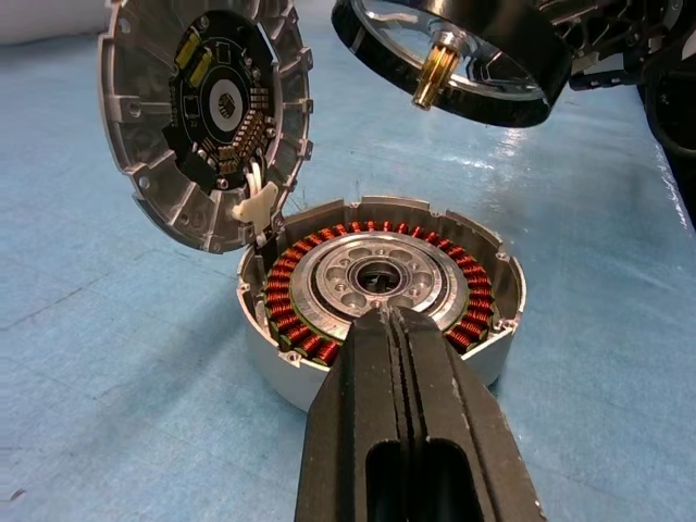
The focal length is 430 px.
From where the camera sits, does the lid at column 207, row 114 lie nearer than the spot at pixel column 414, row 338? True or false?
false
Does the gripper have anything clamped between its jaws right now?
No, its dark jaws look closed with nothing visible between them, though the tips reach over the middle of the round metal device.
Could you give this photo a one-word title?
Disassembly
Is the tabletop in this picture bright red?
No, the surface is light blue.
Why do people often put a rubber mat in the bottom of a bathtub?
It gives their feet some grip so they're less likely to slip.
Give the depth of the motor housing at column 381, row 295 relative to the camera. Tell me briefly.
The motor housing at column 381, row 295 sits about 13.9 centimeters away.
